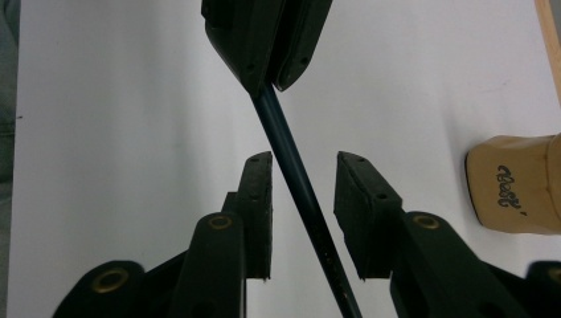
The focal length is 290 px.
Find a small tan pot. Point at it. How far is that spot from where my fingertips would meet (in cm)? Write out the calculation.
Where the fingertips would meet: pixel (302, 175), depth ≈ 11.2 cm
Small tan pot: pixel (512, 163), depth ≈ 21.7 cm
Ahead = object depth − fingertip depth = 21.7 − 11.2 = 10.5 cm
Right of the fingertips ≈ 16.8 cm
Down from the fingertips ≈ -0.3 cm
Total distance = √(ahead² + right² + down²) = √(10.5² + 16.8² + (-0.3)²) = 19.8 cm
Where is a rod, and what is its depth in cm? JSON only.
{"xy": [265, 102], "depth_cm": 9.0}
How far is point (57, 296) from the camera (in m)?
0.131
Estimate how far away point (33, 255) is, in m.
0.130
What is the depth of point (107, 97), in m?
0.154
